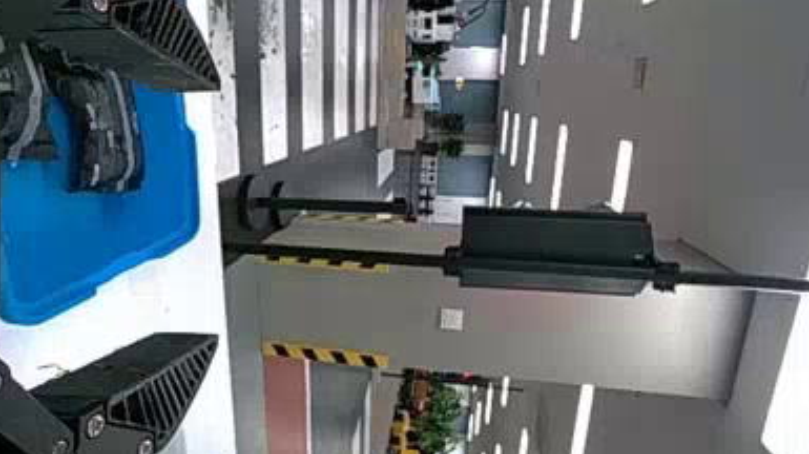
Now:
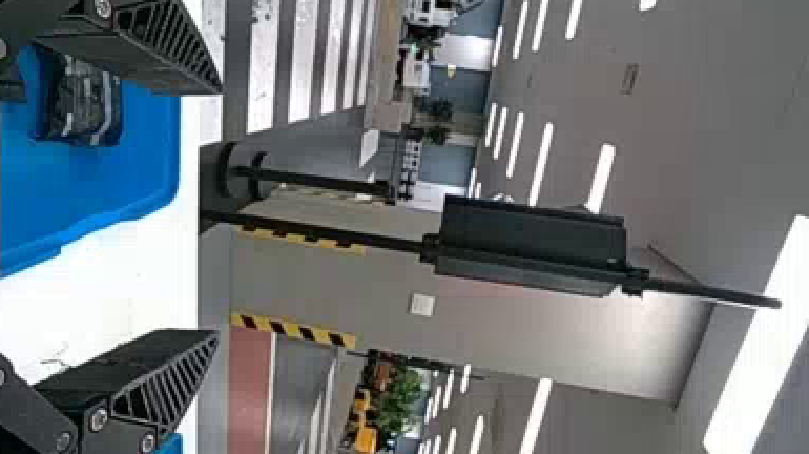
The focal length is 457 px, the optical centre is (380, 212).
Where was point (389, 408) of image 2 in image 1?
[430, 428]
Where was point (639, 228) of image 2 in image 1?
[665, 222]
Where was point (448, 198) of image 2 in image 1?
[467, 209]
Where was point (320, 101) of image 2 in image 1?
[332, 127]
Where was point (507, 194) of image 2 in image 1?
[527, 200]
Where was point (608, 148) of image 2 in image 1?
[625, 145]
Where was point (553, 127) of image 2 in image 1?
[568, 128]
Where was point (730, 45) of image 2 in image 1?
[738, 28]
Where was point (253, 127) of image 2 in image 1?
[269, 158]
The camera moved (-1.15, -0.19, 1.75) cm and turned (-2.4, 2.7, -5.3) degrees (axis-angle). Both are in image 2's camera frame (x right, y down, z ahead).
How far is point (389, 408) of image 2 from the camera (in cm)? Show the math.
Match in image 1: (430, 428)
Lens distortion: small
Without the rotation = (430, 428) rotated by (2.4, -2.7, 5.3) degrees = (389, 407)
Disparity in y = 407 - 408 = -1 px, too small to triangulate
Estimated depth ~ 1041.8 cm
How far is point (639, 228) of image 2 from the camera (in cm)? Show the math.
Match in image 1: (665, 222)
Lens distortion: small
Without the rotation = (665, 222) rotated by (2.4, -2.7, 5.3) degrees = (634, 227)
Disparity in x = 634 - 639 = -5 px, too small to triangulate
Estimated depth ~ 342.1 cm
